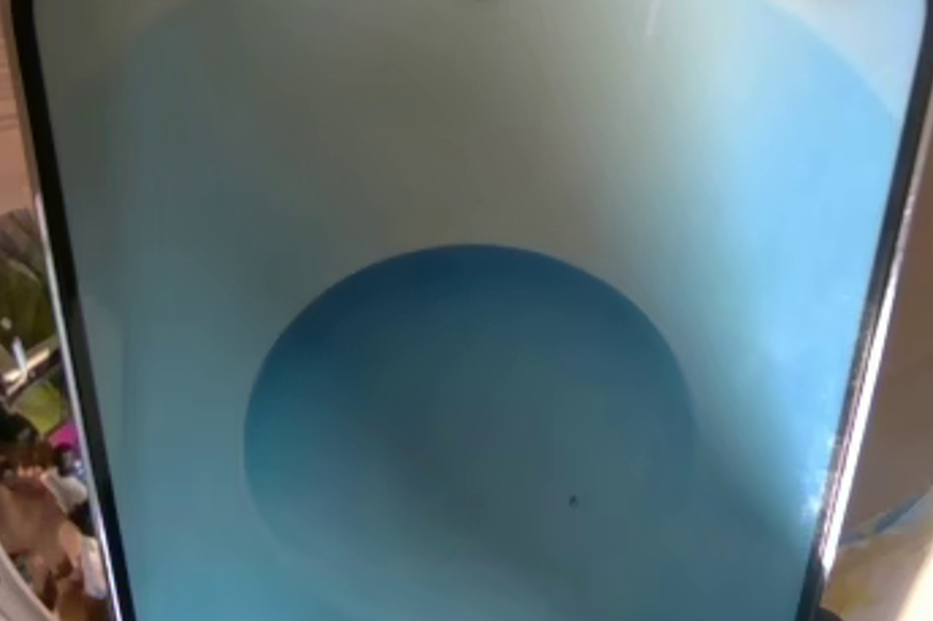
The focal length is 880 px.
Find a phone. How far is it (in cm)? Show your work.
Position in the image: (473, 142)
Opposite edges: (69, 363), (874, 363)
Size in the image = 874 − 69 = 805 px
Actual size ≈ 7.0 cm
Distance = focal length × actual size / size in the image = 880 × 7.0 / 805 = 7.7 cm
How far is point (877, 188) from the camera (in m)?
0.070
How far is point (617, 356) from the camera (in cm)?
7.7
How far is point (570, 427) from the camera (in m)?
0.079
